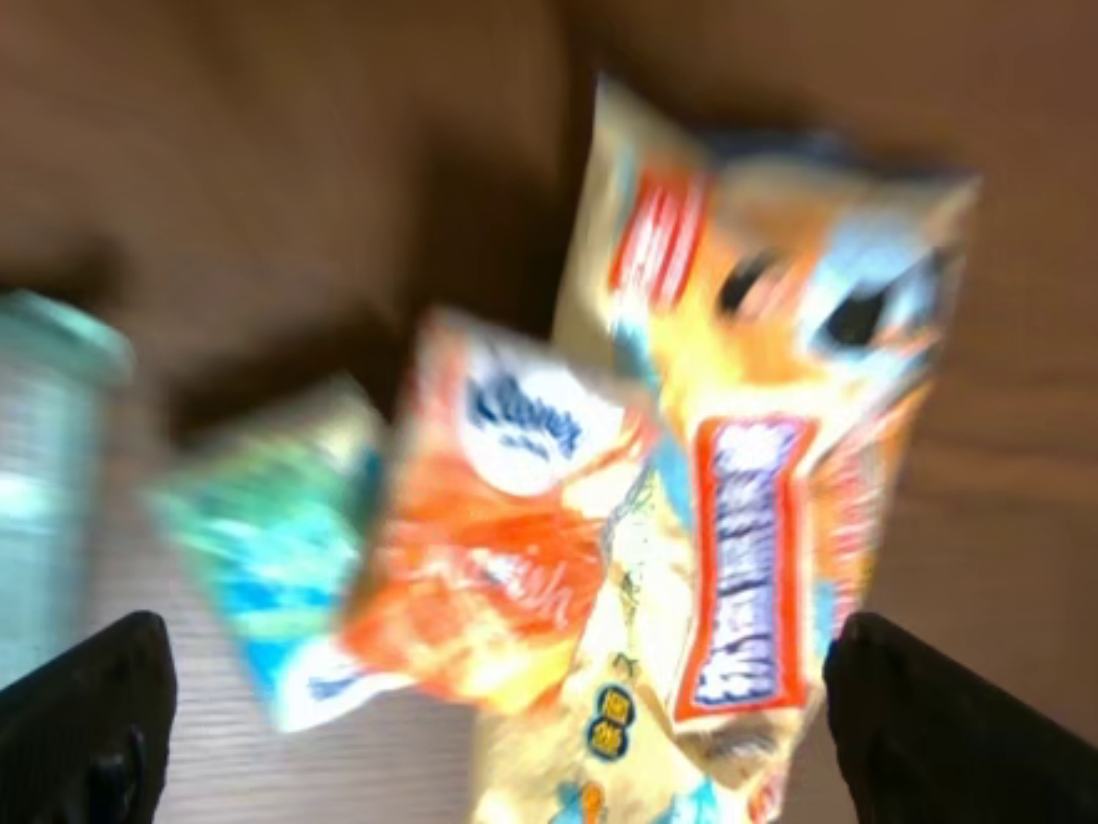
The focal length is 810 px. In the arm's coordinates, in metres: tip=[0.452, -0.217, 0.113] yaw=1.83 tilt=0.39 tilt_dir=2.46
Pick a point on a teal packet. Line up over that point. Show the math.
Teal packet: pixel (265, 501)
Going straight down, the gripper lands at: (384, 481)
Error right in the image ~ -0.022 m
Error up in the image ~ -0.012 m
Image right, in the arm's axes = (cos(yaw), sin(yaw)) = (cos(1.83), sin(1.83)) = (-0.256, 0.967)
Image up, in the arm's axes = (-sin(yaw), cos(yaw)) = (-0.967, -0.256)
Move = error right * image right + error up * image up = -0.022 * (-0.256, 0.967) + (-0.012) * (-0.967, -0.256) = (0.017, -0.018) m
Target = tip + move = (0.452, -0.217) + (0.017, -0.018) = (0.469, -0.235) m
Length of the move = sqrt(0.017**2 + (-0.018)**2) = 0.025 m
Lined up already (within 0.02 m)? 0.025 >= 0.02, so no
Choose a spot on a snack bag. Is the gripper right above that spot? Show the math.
Snack bag: pixel (524, 441)
Going straight down, the gripper lands at: (384, 481)
Error right in the image ~ 0.026 m
Error up in the image ~ 0.007 m
Image right, in the arm's axes = (cos(yaw), sin(yaw)) = (cos(1.83), sin(1.83)) = (-0.256, 0.967)
Image up, in the arm's axes = (-sin(yaw), cos(yaw)) = (-0.967, -0.256)
Move = error right * image right + error up * image up = 0.026 * (-0.256, 0.967) + 0.007 * (-0.967, -0.256) = (-0.013, 0.023) m
Target = tip + move = (0.452, -0.217) + (-0.013, 0.023) = (0.439, -0.194) m
Length of the move = sqrt((-0.013)**2 + 0.023**2) = 0.026 m
Lined up (within 0.02 m)? 0.026 >= 0.02, so no
